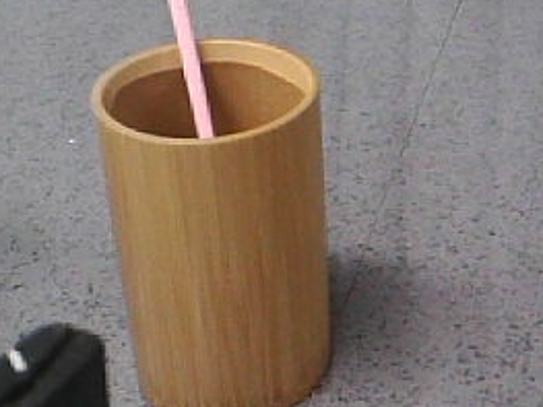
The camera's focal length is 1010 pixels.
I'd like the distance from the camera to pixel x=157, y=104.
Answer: 402 millimetres
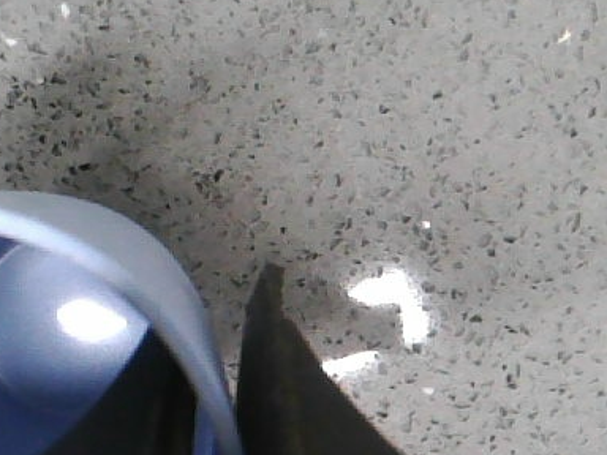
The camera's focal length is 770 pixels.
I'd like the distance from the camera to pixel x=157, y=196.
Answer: 193 millimetres
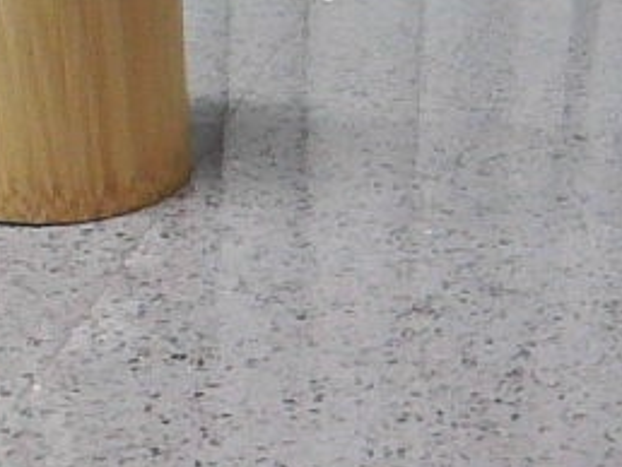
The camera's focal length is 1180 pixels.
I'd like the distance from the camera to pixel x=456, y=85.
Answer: 459 millimetres
